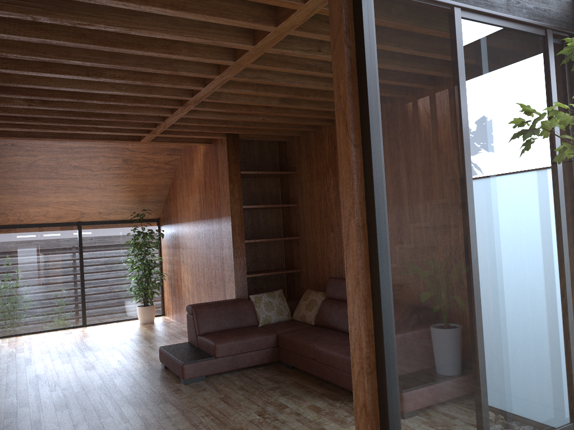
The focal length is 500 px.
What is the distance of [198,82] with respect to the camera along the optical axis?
3.51 meters

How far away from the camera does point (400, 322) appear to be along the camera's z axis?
77.0 inches

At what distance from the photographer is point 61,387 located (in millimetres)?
4312

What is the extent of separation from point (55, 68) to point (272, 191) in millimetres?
3300

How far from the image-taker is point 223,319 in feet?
15.8

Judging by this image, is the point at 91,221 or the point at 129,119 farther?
the point at 91,221

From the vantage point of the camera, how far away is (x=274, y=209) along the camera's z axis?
6.08 m

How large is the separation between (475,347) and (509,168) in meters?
0.60

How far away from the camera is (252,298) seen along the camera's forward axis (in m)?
5.10

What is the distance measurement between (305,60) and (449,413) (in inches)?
93.4

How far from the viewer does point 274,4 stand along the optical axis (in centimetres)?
229

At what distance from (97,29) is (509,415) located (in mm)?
2614

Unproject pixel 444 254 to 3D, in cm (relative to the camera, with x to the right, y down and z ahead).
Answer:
(52, 13, 174)

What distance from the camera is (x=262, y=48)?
2.84 meters

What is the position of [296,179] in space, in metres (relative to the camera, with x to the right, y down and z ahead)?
(0.01, -0.45, 5.78)

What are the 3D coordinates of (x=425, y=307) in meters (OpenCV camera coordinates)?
(0.48, 0.33, 1.83)

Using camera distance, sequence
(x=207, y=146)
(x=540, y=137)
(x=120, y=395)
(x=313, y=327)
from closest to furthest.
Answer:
1. (x=540, y=137)
2. (x=120, y=395)
3. (x=313, y=327)
4. (x=207, y=146)

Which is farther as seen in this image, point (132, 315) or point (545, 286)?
point (132, 315)

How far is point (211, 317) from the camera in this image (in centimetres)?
478

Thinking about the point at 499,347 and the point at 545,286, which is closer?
the point at 545,286

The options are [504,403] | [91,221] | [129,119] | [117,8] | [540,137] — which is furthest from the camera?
[91,221]

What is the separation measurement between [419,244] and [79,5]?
6.31 feet

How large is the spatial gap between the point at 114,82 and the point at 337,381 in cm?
273
